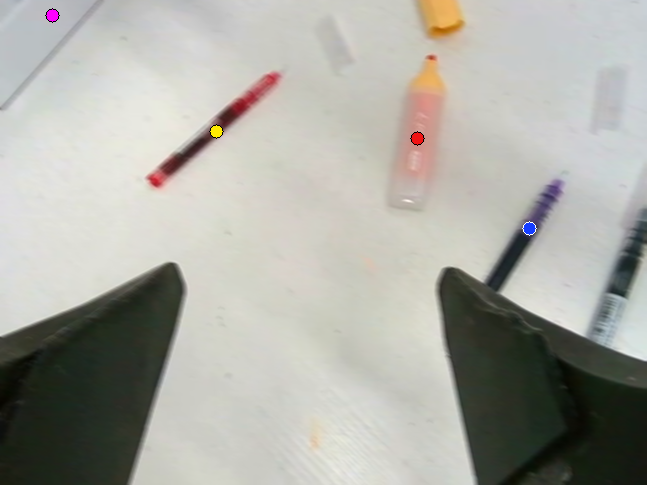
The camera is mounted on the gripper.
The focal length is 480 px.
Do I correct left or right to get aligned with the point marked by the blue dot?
Right
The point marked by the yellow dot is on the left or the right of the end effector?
Left
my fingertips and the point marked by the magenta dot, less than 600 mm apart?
Yep
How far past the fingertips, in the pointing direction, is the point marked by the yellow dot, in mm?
177 mm
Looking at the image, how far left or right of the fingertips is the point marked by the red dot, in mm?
Right by 59 mm
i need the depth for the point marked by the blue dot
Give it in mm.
273 mm
